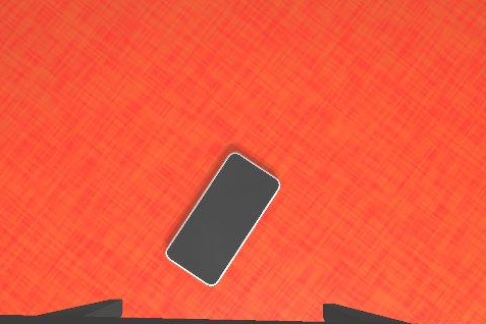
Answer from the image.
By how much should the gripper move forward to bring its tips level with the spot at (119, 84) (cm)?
27.0 cm
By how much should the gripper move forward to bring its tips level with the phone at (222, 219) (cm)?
25.7 cm
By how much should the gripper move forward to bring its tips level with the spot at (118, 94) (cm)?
26.9 cm
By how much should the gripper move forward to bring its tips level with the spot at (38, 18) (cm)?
27.1 cm
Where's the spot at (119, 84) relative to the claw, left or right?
Left
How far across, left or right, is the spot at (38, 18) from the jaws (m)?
0.230 m to the left
